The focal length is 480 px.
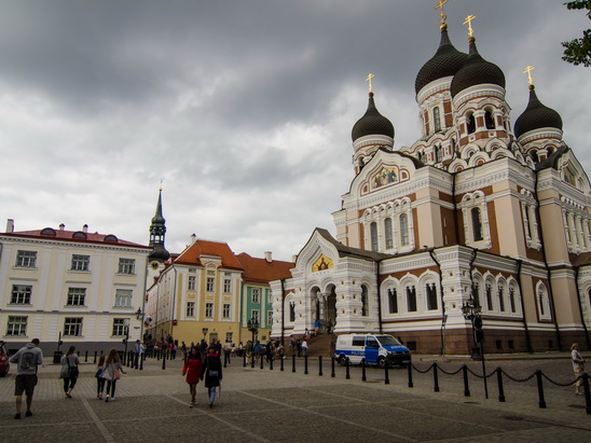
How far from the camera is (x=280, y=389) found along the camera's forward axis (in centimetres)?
1532

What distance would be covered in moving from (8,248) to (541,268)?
41200 millimetres

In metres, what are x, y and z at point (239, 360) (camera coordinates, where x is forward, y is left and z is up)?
(32.52, 3.75, -9.43)

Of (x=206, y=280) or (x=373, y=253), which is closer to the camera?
(x=373, y=253)

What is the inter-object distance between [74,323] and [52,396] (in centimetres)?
2769

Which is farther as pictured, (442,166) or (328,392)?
(442,166)

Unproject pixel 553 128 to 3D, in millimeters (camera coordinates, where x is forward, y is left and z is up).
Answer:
(44721, -24516, 8799)

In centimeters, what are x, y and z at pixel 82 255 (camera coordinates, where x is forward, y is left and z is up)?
(4098, 1801, -292)

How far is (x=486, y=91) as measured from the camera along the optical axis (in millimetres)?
39206

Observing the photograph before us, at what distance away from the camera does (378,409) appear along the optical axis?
11465mm

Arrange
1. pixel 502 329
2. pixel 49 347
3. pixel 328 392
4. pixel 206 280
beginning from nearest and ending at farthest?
1. pixel 328 392
2. pixel 502 329
3. pixel 49 347
4. pixel 206 280

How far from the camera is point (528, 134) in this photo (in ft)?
149

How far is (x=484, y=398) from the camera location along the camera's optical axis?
1310 cm

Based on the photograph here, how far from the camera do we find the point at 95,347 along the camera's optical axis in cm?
3971

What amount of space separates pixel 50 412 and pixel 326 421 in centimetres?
651

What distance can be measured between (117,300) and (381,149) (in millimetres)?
25935

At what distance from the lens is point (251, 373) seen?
21828mm

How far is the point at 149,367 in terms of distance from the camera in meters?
26.7

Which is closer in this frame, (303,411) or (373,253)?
(303,411)

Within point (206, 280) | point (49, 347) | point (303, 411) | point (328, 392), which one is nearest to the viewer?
point (303, 411)

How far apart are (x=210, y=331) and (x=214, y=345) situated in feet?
132

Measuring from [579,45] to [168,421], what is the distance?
11.9 metres

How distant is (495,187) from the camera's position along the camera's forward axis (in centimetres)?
3474
